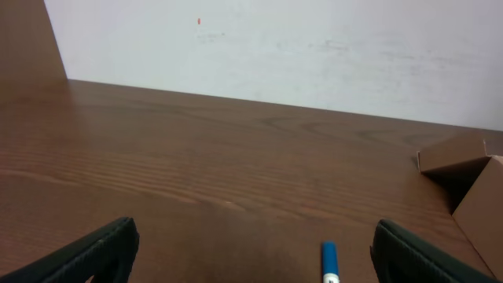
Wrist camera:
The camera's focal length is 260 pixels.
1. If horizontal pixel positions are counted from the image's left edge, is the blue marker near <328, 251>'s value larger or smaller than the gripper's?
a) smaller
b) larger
b
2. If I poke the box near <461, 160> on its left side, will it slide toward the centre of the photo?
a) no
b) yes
a
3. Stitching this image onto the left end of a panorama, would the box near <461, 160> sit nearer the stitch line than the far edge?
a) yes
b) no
a
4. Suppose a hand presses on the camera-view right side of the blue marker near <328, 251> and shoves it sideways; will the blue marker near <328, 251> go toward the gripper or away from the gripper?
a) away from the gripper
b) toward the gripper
b
